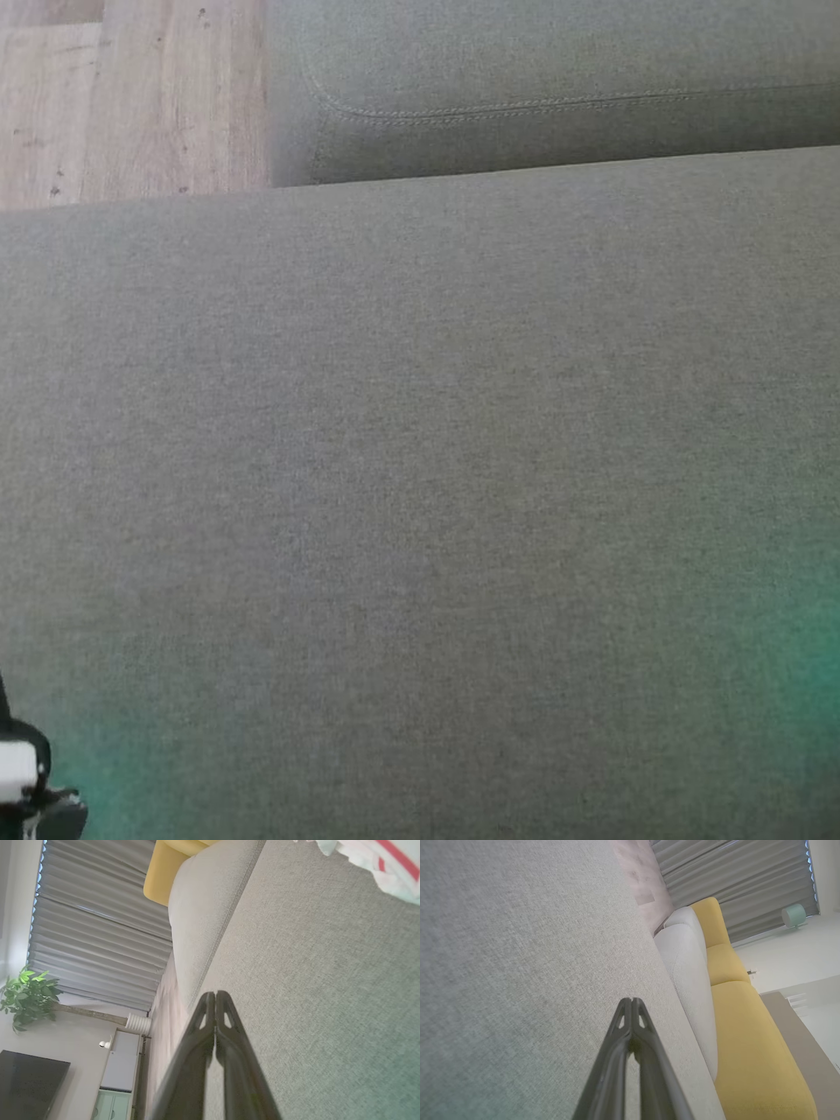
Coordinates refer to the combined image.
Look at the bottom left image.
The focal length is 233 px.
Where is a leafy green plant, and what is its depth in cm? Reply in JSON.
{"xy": [29, 997], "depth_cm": 286.4}
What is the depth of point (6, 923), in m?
3.17
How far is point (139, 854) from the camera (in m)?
3.16
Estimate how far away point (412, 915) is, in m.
0.12
